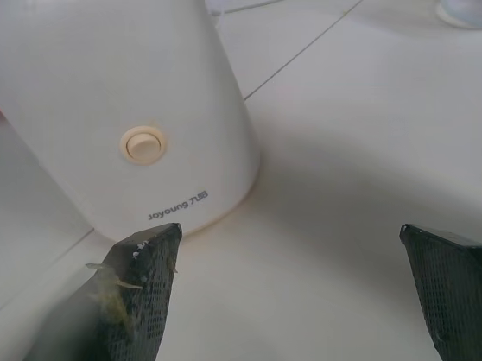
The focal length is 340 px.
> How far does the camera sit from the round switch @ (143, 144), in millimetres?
176
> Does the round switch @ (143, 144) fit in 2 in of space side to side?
yes
